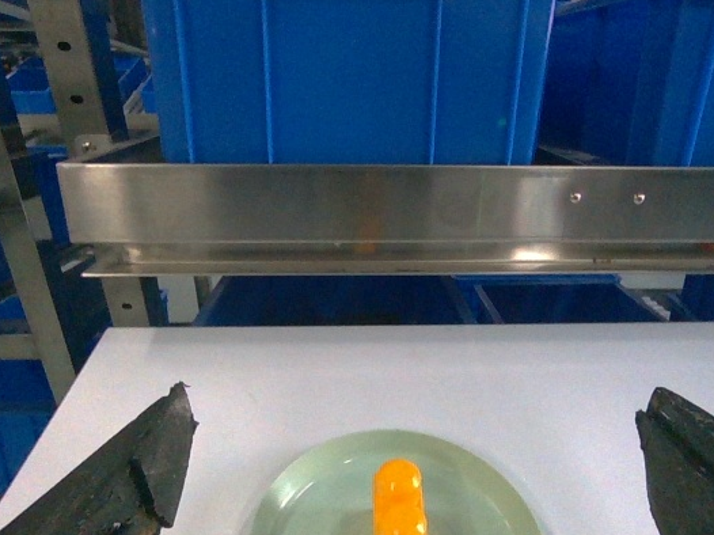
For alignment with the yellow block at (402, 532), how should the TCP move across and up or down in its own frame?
Move the gripper 1.3 centimetres to the right and 19.6 centimetres down.

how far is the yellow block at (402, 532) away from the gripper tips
Estimated at 22.8 centimetres.

